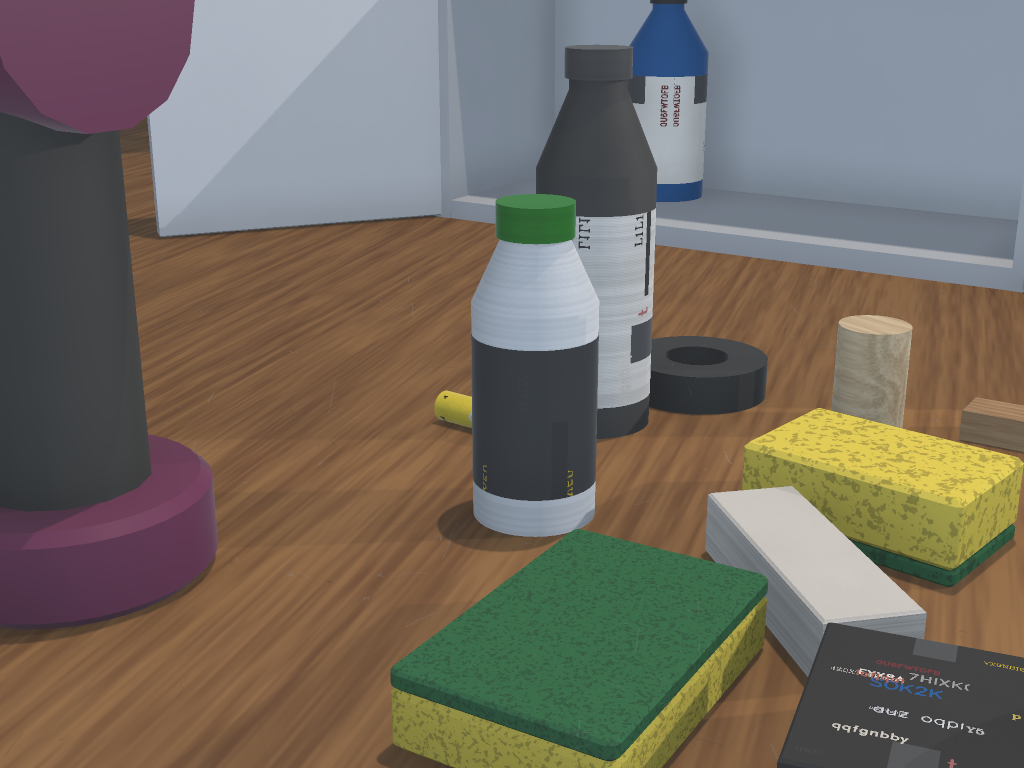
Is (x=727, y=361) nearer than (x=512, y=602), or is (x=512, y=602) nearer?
(x=512, y=602)

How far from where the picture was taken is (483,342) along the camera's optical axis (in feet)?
1.60

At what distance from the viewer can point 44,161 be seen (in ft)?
1.33

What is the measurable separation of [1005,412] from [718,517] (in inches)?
7.63

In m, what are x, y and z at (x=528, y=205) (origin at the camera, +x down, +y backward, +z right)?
(-0.065, -0.477, 0.006)

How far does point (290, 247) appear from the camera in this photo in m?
0.99

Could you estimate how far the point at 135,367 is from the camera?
45.2 centimetres

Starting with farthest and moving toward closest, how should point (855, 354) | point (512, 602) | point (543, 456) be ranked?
point (855, 354) > point (543, 456) > point (512, 602)

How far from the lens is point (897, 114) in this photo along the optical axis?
3.393 ft

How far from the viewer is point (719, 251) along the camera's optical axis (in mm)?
967

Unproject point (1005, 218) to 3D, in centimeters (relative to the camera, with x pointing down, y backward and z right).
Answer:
(-12.8, -101.1, 38.2)

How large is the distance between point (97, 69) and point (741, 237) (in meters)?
0.63

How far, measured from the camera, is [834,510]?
0.48 metres

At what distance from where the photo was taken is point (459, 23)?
3.463 feet

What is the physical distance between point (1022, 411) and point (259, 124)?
0.64m

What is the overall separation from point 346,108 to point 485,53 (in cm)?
13.6

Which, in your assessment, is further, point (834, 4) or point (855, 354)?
point (834, 4)
